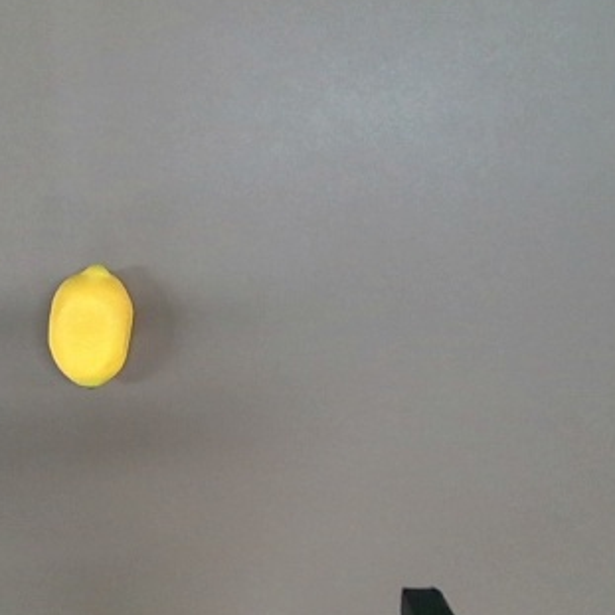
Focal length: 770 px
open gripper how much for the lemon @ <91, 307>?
5.7cm
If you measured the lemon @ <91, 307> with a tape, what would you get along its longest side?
8.6cm
